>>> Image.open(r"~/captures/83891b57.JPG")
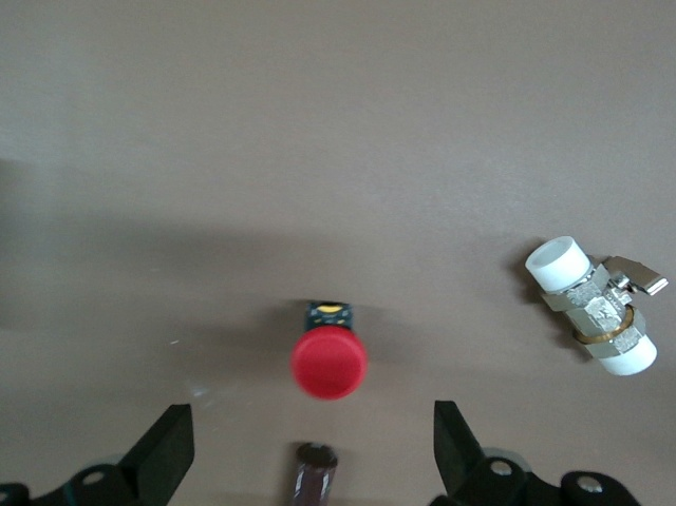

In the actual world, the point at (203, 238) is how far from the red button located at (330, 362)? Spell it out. one hundred twenty-six millimetres
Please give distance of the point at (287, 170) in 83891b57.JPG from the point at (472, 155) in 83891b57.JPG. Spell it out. one hundred twenty-four millimetres
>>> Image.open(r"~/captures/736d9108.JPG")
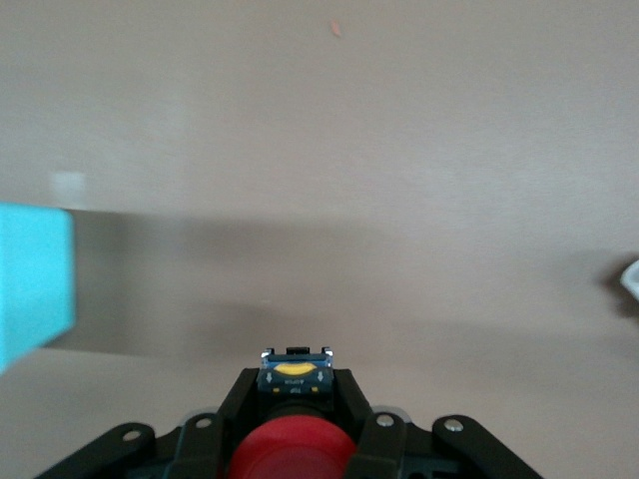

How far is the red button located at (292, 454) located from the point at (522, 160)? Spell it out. two hundred forty-four millimetres
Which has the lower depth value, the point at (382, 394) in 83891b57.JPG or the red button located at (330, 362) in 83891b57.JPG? the red button located at (330, 362) in 83891b57.JPG
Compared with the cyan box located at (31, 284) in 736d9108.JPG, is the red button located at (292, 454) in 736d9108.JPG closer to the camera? yes
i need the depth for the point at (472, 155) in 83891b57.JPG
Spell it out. two hundred seventy-three millimetres
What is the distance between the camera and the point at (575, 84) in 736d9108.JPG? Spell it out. two hundred fifty-six millimetres
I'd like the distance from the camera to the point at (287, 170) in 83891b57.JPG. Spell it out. two hundred sixty-nine millimetres
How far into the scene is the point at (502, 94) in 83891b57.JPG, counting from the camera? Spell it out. two hundred seventy millimetres
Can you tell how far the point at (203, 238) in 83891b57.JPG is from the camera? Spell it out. two hundred seventy-one millimetres
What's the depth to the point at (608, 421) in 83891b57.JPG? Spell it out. two hundred ninety-seven millimetres
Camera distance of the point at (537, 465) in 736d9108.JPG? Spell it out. two hundred eighty-three millimetres
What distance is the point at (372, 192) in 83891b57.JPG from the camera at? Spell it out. two hundred seventy-three millimetres
